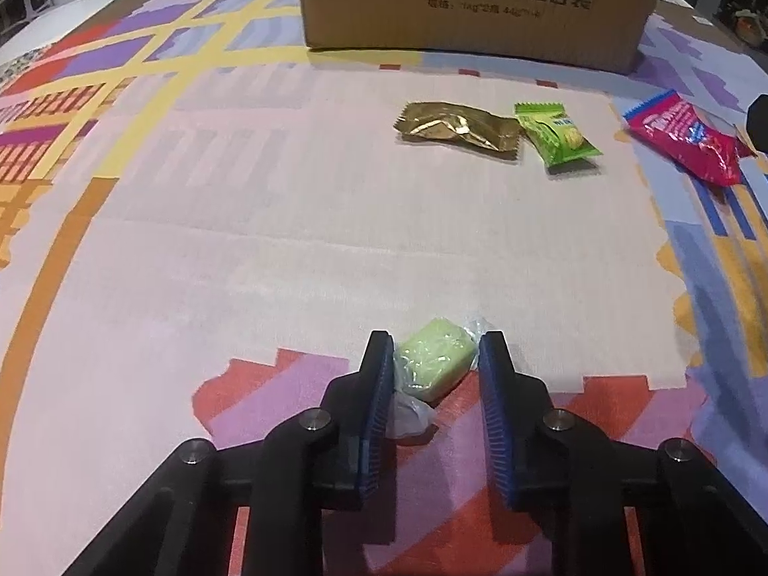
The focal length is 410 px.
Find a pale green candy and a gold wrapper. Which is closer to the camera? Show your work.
Pale green candy: at (434, 357), depth ≈ 11.7 cm
Gold wrapper: at (427, 120), depth ≈ 19.2 cm
Depths: 11.7 < 19.2
Closer: pale green candy
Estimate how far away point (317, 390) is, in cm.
11.9
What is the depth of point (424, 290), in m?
0.144
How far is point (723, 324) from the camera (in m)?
0.139
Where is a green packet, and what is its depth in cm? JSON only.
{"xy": [559, 142], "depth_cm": 18.1}
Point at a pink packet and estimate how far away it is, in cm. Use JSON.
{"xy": [670, 124], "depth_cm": 19.5}
